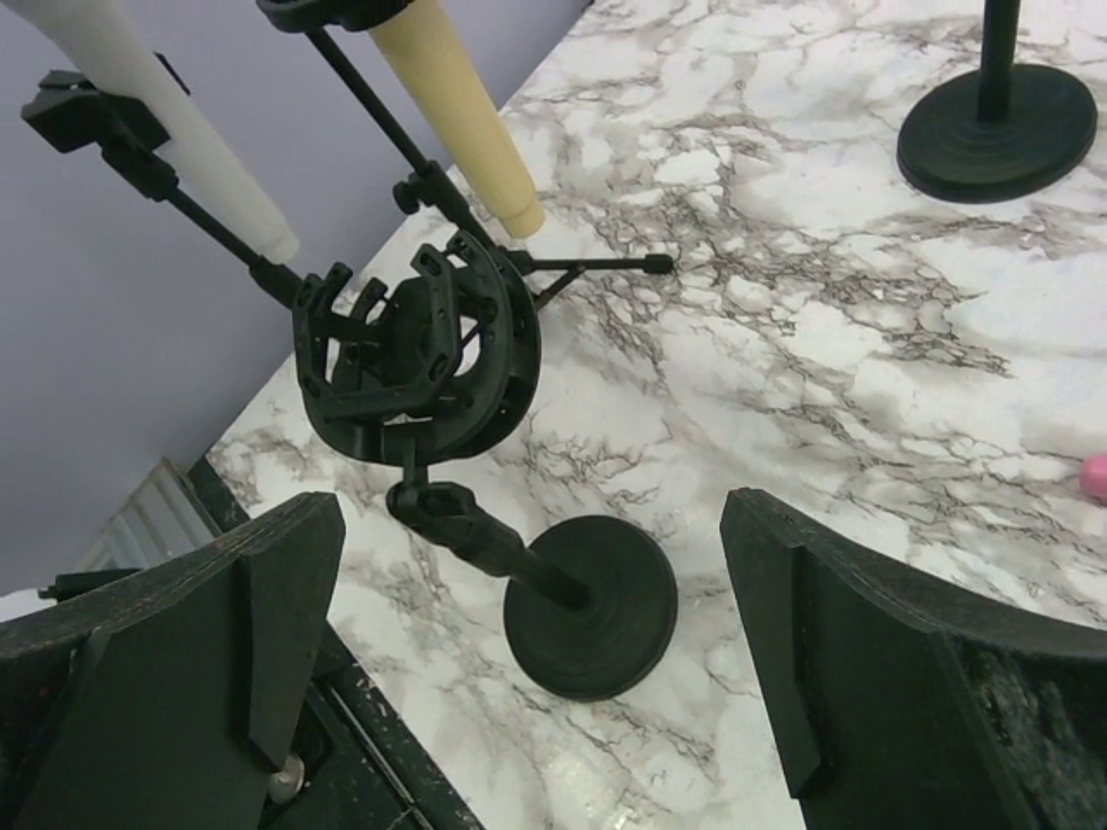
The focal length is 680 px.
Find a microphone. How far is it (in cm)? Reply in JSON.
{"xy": [421, 47], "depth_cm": 29.6}
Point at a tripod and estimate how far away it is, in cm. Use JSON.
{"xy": [590, 604], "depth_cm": 39.8}
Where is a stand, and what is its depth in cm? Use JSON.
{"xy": [1000, 130], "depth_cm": 42.3}
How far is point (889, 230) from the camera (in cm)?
44.5
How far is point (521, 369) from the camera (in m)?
0.258
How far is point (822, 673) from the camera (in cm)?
9.4
